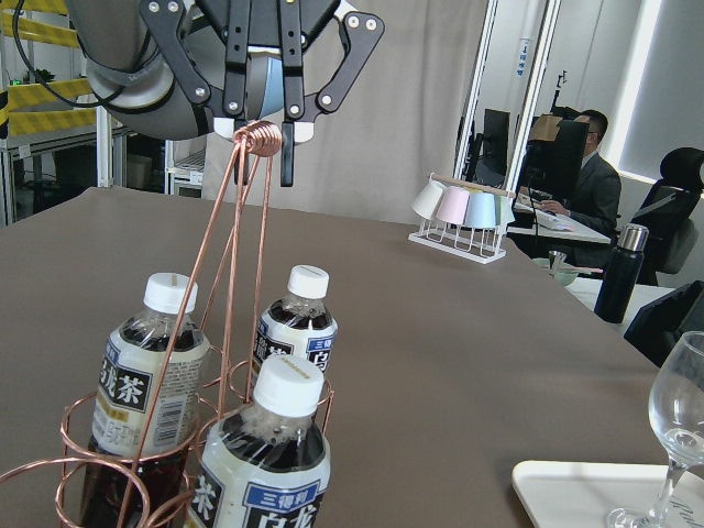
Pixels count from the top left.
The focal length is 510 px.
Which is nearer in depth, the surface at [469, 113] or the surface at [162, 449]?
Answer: The nearer one is the surface at [162, 449].
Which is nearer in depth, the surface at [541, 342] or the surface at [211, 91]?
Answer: The nearer one is the surface at [211, 91].
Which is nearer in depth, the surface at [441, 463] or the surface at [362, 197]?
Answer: The nearer one is the surface at [441, 463].
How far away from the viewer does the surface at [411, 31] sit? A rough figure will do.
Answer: Looks like 194 centimeters.
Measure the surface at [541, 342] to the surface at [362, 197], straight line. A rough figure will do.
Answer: Around 134 centimeters.
